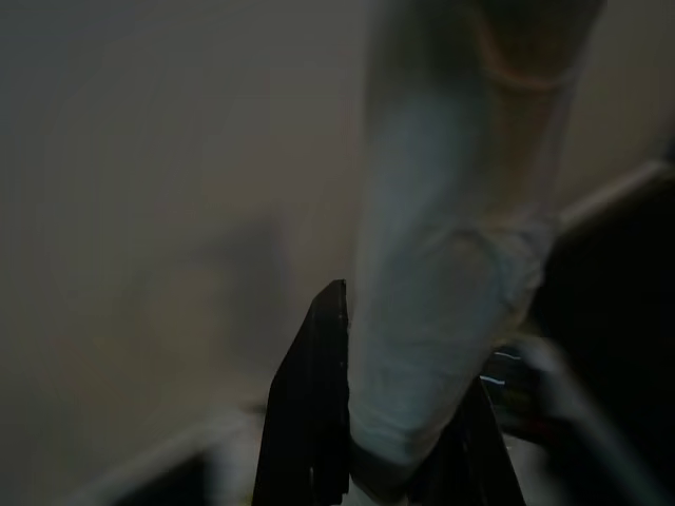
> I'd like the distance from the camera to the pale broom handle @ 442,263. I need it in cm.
About 5.7 centimeters.
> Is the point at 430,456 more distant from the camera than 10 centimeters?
Nope.
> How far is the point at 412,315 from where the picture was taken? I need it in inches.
About 2.4 inches.
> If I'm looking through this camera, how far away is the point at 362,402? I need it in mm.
About 65 millimeters.
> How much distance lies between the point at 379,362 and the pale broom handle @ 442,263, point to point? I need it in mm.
About 17 millimeters.
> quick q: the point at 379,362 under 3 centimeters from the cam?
Nope.
